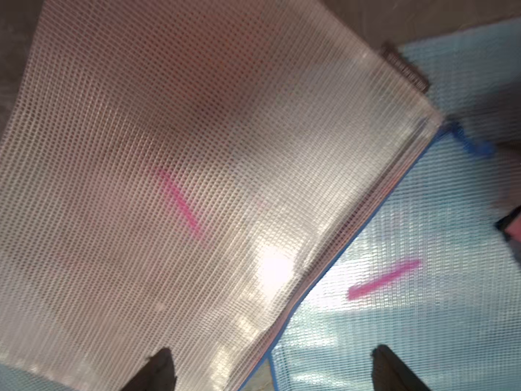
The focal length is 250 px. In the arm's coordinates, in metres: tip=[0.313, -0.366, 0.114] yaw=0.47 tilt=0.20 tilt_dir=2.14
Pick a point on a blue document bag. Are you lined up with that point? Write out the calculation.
Blue document bag: pixel (418, 324)
Spot straight below the gripper: (276, 252)
Offset right in the image ~ 0.119 m
Offset up in the image ~ -0.060 m
Image right, in the arm's axes = (cos(yaw), sin(yaw)) = (cos(0.47), sin(0.47)) = (0.892, 0.453)
Image up, in the arm's axes = (-sin(yaw), cos(yaw)) = (-0.453, 0.892)
Move = offset right * image right + offset up * image up = 0.119 * (0.892, 0.453) + (-0.060) * (-0.453, 0.892) = (0.133, 0.000) m
Goal = tip + move = (0.313, -0.366) + (0.133, 0.000) = (0.446, -0.366) m
Distance to move = sqrt(0.133**2 + 0.000**2) = 0.133 m
Lined up (within 0.02 m)? 0.133 >= 0.02, so no
